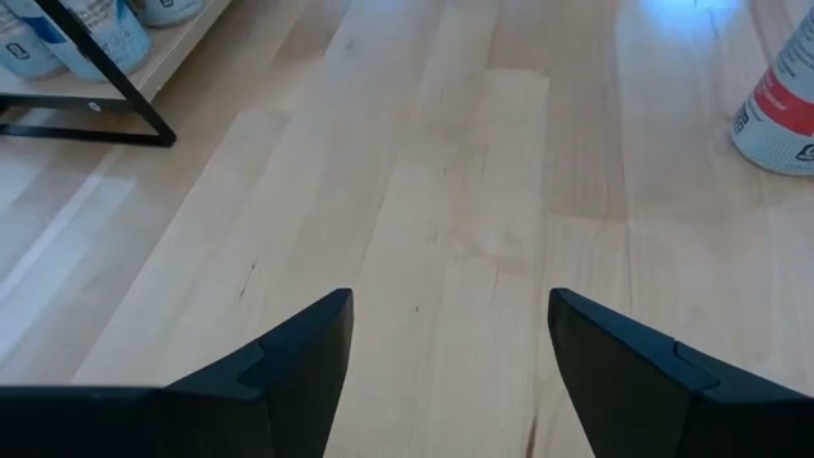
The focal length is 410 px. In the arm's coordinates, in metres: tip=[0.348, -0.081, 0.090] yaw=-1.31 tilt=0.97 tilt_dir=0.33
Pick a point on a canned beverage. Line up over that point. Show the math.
Canned beverage: at (29, 61)
Spot straight below the gripper: (455, 397)
Offset right in the image ~ -0.283 m
Offset up in the image ~ 0.217 m
Image right, in the arm's axes = (cos(yaw), sin(yaw)) = (cos(-1.31), sin(-1.31)) = (0.258, -0.966)
Image up, in the arm's axes = (-sin(yaw), cos(yaw)) = (0.966, 0.258)
Move = offset right * image right + offset up * image up = -0.283 * (0.258, -0.966) + 0.217 * (0.966, 0.258) = (0.137, 0.329) m
New position = tip + move = (0.348, -0.081) + (0.137, 0.329) = (0.485, 0.248) m
Distance to move = sqrt(0.137**2 + 0.329**2) = 0.356 m
Lined up to begin with (within 0.02 m)? 0.356 >= 0.02, so no
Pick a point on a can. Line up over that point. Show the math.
Can: at (108, 19)
Spot straight below the gripper: (455, 397)
Offset right in the image ~ -0.208 m
Offset up in the image ~ 0.219 m
Image right, in the arm's axes = (cos(yaw), sin(yaw)) = (cos(-1.31), sin(-1.31)) = (0.258, -0.966)
Image up, in the arm's axes = (-sin(yaw), cos(yaw)) = (0.966, 0.258)
Move = offset right * image right + offset up * image up = -0.208 * (0.258, -0.966) + 0.219 * (0.966, 0.258) = (0.158, 0.257) m
New position = tip + move = (0.348, -0.081) + (0.158, 0.257) = (0.506, 0.176) m
Distance to move = sqrt(0.158**2 + 0.257**2) = 0.302 m
Lined up to begin with (within 0.02 m)? 0.302 >= 0.02, so no
